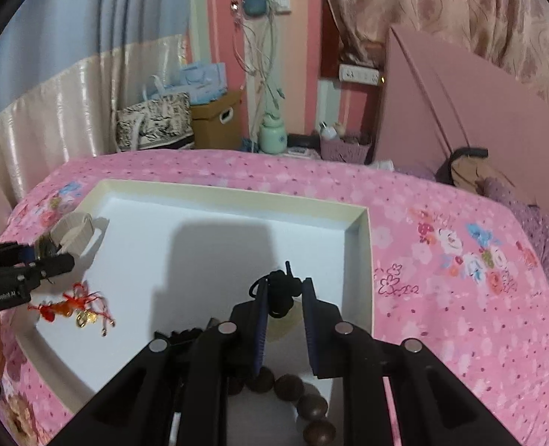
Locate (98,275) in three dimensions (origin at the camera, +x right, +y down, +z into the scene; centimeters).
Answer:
(-18.4, 5.4, 18.3)

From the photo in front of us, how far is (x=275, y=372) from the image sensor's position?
13.3 centimetres

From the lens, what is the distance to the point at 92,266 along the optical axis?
0.190 meters

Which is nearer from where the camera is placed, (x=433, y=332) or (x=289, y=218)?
(x=433, y=332)

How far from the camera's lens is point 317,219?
21.3 cm

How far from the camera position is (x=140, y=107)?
1.706ft

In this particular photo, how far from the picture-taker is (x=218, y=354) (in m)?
0.062

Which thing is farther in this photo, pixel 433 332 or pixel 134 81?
pixel 134 81

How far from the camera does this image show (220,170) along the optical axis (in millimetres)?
285

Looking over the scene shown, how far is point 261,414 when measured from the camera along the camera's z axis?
0.111 m

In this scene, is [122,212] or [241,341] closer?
[241,341]

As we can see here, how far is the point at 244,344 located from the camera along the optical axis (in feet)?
0.229

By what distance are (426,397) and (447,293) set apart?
156mm

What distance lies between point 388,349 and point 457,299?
146 mm

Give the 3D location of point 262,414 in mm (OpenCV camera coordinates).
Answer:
(-9, 125, 111)

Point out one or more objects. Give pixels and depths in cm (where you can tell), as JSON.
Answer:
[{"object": "black-knotted pale pendant", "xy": [281, 308], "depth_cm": 11.0}, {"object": "wooden bead bracelet", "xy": [309, 408]}]

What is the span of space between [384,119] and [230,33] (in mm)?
674

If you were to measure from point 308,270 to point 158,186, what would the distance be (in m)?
0.184
